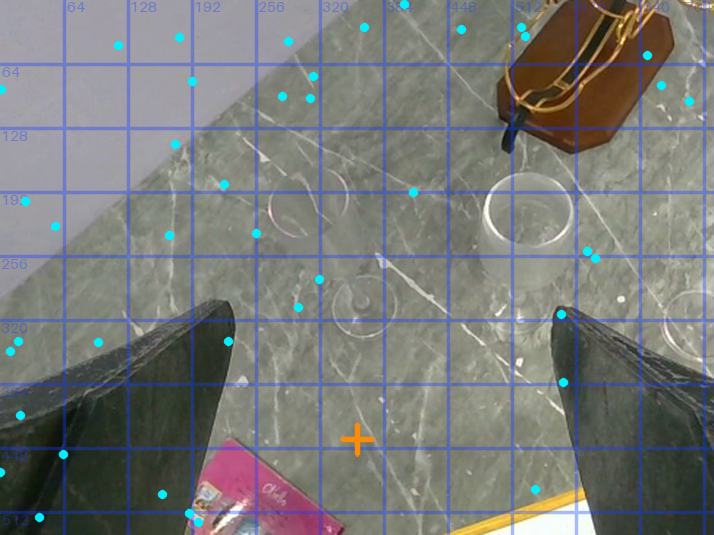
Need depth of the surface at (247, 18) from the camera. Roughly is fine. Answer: Depth: 63 cm.
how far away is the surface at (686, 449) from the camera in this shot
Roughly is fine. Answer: 8 cm or so.
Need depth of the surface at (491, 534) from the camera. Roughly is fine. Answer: The camera is 34 cm from the surface at (491, 534).
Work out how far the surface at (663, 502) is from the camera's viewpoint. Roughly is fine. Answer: It's 8 cm away.
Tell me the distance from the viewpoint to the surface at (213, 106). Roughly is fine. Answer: Roughly 68 cm from the viewpoint.
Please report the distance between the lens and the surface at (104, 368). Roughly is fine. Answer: Approximately 10 cm.
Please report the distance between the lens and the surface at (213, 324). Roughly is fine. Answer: Its depth is about 14 cm.
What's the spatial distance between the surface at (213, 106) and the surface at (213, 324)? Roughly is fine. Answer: Best guess: 59 cm.
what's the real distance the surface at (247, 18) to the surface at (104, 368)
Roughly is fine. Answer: Roughly 61 cm in a straight line.
